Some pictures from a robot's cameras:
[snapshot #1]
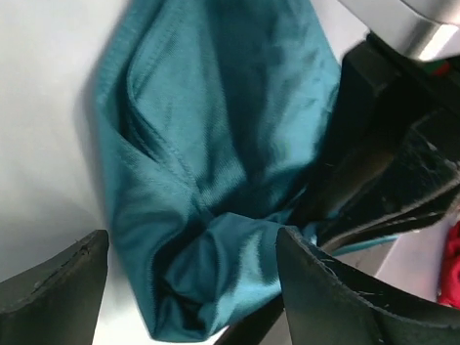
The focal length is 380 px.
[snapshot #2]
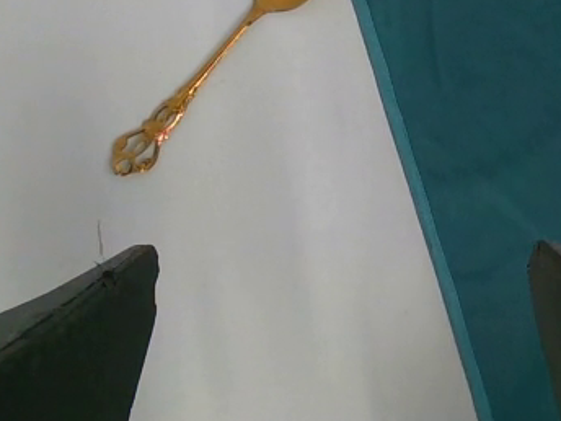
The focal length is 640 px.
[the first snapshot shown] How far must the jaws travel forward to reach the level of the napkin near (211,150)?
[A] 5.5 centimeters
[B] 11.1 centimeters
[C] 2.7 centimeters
[A] 5.5 centimeters

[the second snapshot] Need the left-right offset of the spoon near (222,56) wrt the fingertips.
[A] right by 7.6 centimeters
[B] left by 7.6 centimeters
[B] left by 7.6 centimeters

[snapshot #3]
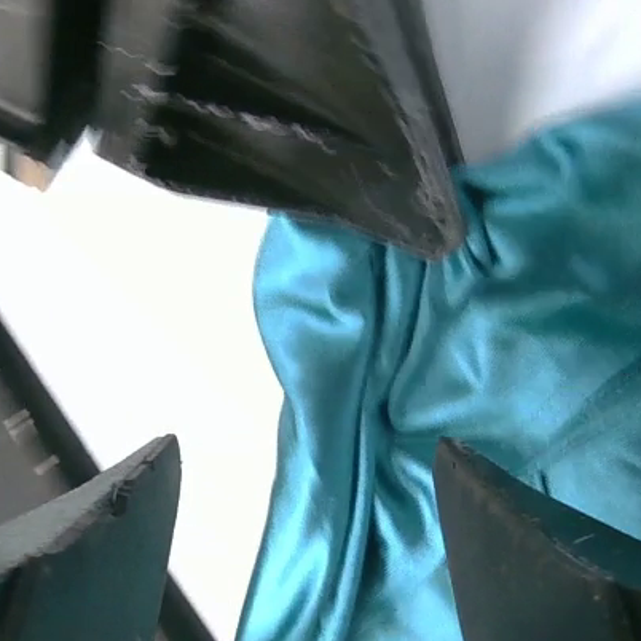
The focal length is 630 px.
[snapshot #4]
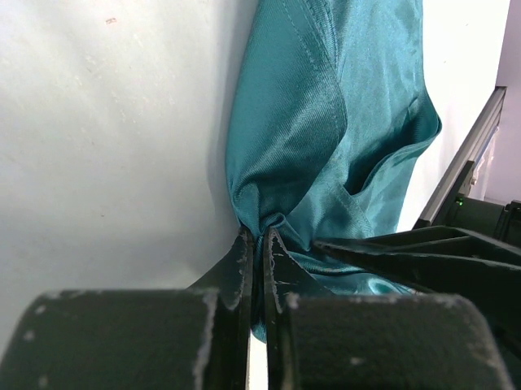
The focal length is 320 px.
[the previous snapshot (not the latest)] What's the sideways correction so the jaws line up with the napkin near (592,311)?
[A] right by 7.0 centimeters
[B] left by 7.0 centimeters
[A] right by 7.0 centimeters

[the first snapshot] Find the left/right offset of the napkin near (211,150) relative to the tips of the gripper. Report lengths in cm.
Right by 1.0 centimeters.

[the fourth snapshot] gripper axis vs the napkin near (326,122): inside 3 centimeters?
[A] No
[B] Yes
[A] No

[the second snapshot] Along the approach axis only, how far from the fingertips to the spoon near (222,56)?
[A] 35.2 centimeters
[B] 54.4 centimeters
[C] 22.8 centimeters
[C] 22.8 centimeters

